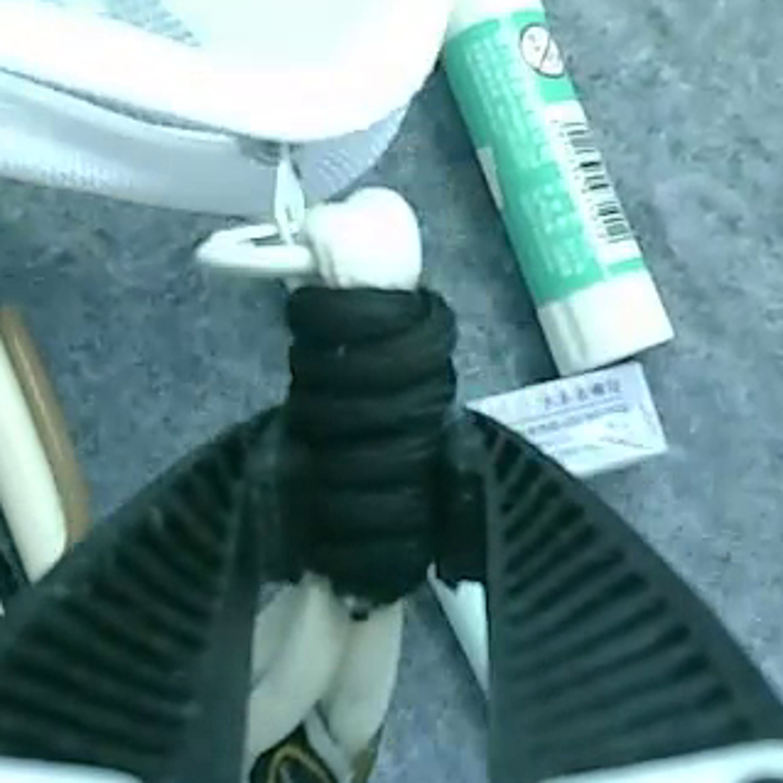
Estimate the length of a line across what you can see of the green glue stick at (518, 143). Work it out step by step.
True size ≈ 2.0 cm
Endpoints: (476, 161), (585, 117)
Apparent size = sqrt((585 - 476)^2 + (161 - 117)^2) = 118 px
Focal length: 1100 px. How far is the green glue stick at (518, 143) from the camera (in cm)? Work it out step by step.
Distance = focal length * true size / apparent size = 1100 * 2.0 / 118 = 18.6 cm
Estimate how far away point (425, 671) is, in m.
0.183
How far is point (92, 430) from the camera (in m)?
0.189
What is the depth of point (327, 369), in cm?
11.7
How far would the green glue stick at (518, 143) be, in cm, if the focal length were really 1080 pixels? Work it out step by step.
Distance = focal length * true size / apparent size = 1080 * 2.0 / 118 = 18.3 cm
